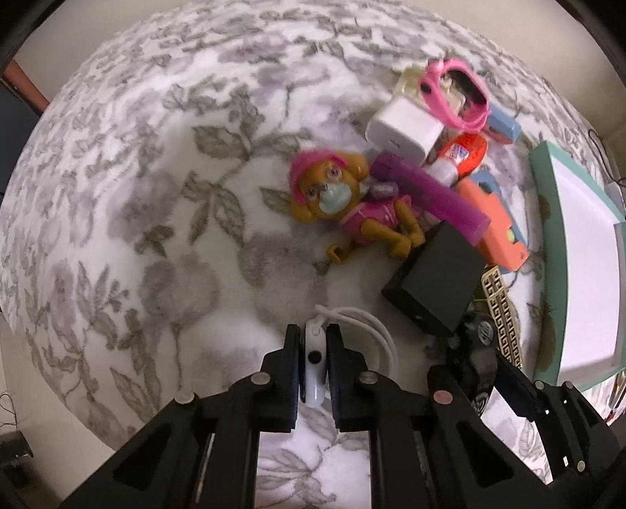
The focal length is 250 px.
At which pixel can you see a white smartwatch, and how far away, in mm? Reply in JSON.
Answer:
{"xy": [314, 364], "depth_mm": 99}

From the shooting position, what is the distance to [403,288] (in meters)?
0.108

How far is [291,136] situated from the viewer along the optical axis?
0.514 feet

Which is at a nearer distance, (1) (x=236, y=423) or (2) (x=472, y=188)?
(1) (x=236, y=423)

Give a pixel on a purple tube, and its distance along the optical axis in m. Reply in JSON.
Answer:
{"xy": [430, 198], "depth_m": 0.128}

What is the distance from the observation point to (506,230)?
124mm

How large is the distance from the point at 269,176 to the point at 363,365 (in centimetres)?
12.2

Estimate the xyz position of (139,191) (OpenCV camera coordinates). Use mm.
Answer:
(-133, -51, 150)

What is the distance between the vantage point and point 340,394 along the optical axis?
0.071m

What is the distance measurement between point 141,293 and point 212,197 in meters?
0.082

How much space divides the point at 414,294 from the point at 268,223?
0.091m

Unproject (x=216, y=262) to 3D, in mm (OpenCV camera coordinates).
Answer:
(-58, 4, 139)

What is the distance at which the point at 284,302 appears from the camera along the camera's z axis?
135 mm

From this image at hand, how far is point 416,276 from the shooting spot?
0.109 meters

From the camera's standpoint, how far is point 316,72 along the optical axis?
0.171 metres

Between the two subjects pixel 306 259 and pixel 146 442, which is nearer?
pixel 146 442

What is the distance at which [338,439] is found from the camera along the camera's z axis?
11.7cm

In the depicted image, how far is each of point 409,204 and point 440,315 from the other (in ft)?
0.212

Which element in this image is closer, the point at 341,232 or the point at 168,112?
the point at 341,232
